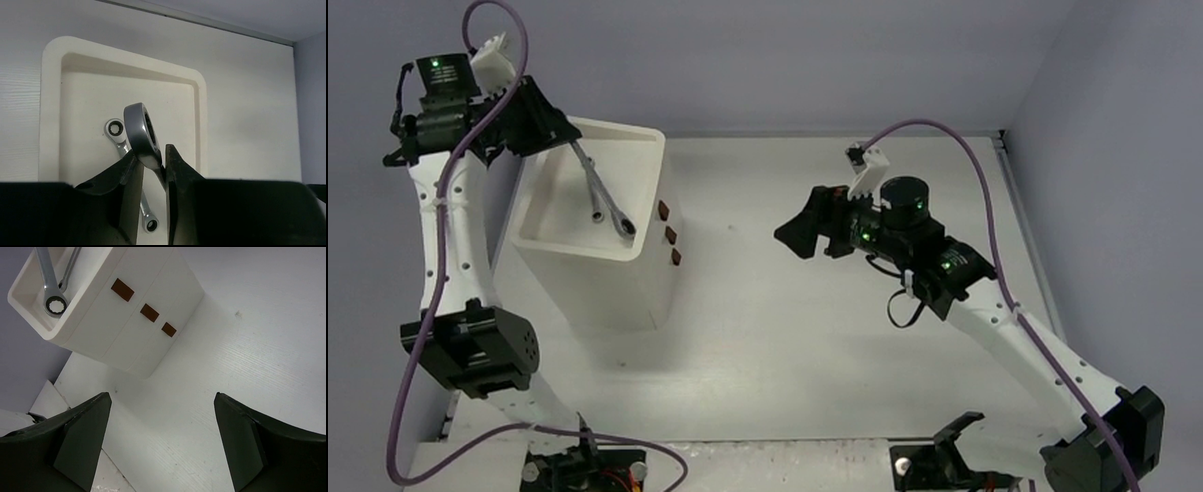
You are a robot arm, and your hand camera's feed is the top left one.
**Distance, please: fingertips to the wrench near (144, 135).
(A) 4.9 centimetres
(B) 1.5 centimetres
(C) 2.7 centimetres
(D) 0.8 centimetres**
(A)

